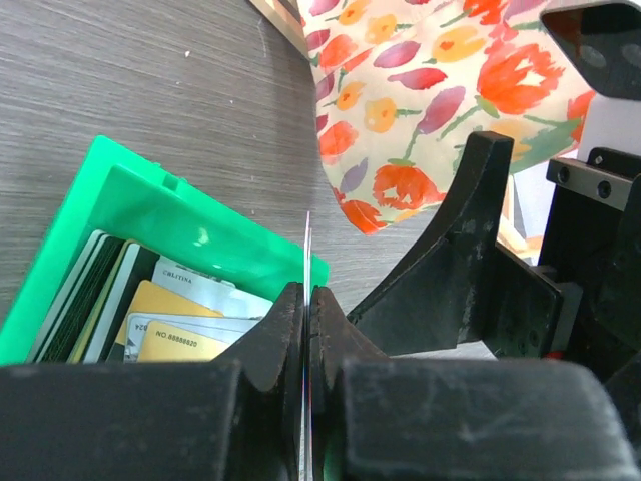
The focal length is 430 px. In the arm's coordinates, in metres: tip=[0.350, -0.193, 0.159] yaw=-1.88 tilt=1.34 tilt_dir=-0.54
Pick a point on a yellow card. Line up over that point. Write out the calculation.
Yellow card: at (172, 343)
Where the gripper would land: (152, 334)
Error right in the picture ≈ 0.012 m
Error up in the picture ≈ -0.004 m
Picture right, in the arm's axes = (cos(yaw), sin(yaw)) = (cos(-1.88), sin(-1.88)) = (-0.304, -0.953)
Picture up, in the arm's axes = (-sin(yaw), cos(yaw)) = (0.953, -0.304)
Move = error right × picture right + error up × picture up = 0.012 × (-0.304, -0.953) + (-0.004) × (0.953, -0.304) = (-0.007, -0.010) m
New position = tip + move = (0.350, -0.193) + (-0.007, -0.010) = (0.343, -0.203) m
Distance to move = √((-0.007)² + (-0.010)²) = 0.012 m
Lined up already (within 0.02 m)? 0.012 < 0.02, so yes
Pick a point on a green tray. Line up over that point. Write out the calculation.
Green tray: at (127, 199)
Where the gripper would land: (152, 334)
Error right in the picture ≈ -0.036 m
Error up in the picture ≈ 0.054 m
Picture right, in the arm's axes = (cos(yaw), sin(yaw)) = (cos(-1.88), sin(-1.88)) = (-0.304, -0.953)
Picture up, in the arm's axes = (-sin(yaw), cos(yaw)) = (0.953, -0.304)
Move = error right × picture right + error up × picture up = -0.036 × (-0.304, -0.953) + 0.054 × (0.953, -0.304) = (0.062, 0.018) m
New position = tip + move = (0.350, -0.193) + (0.062, 0.018) = (0.412, -0.175) m
Distance to move = √(0.062² + 0.018²) = 0.065 m
Lined up already (within 0.02 m)? 0.065 ≥ 0.02, so no
